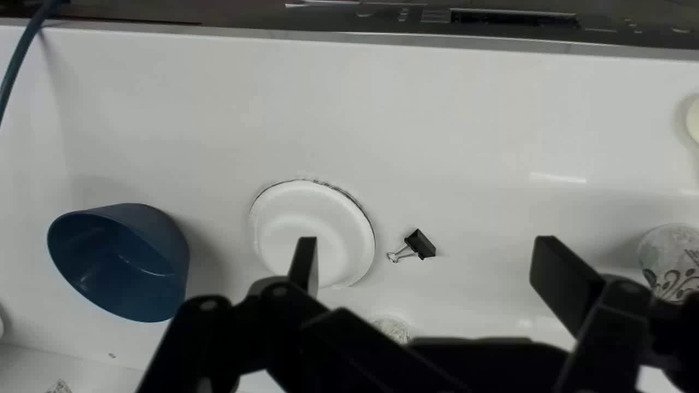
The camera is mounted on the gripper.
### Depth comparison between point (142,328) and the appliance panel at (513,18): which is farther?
point (142,328)

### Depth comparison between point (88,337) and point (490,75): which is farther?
point (88,337)

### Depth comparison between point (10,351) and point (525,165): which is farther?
point (10,351)

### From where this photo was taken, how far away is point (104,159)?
19.1 in

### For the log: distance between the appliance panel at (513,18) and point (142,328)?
27.2 in

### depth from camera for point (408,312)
20.1 in

